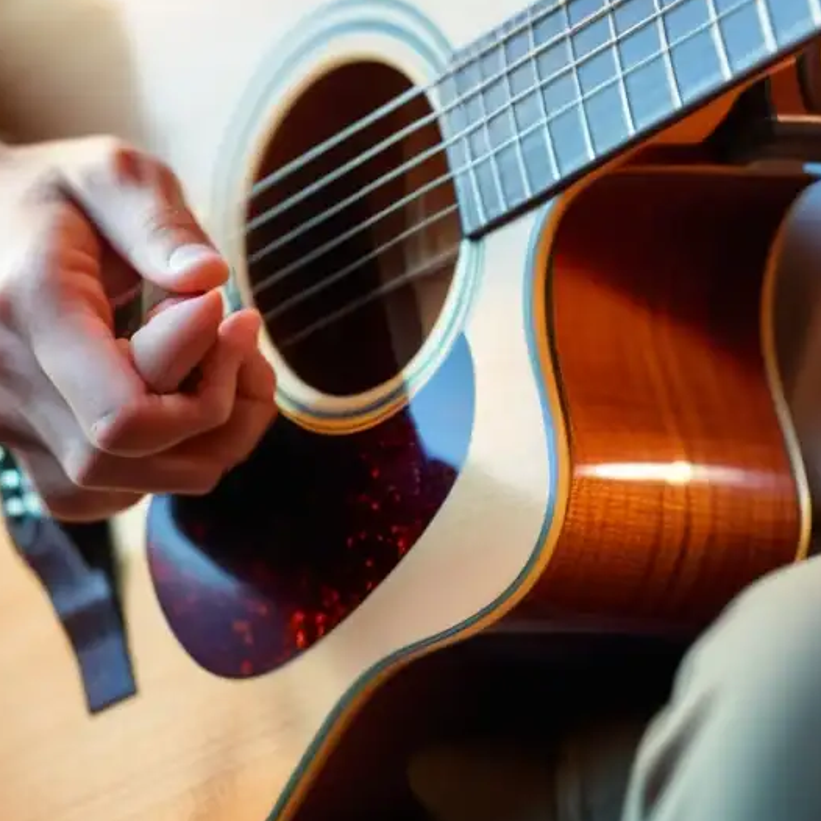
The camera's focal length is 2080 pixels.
length of the guitar sound hole at 351,231 (centimeters)	10
distance camera to the guitar sound hole at 351,231 (centimeters)	61
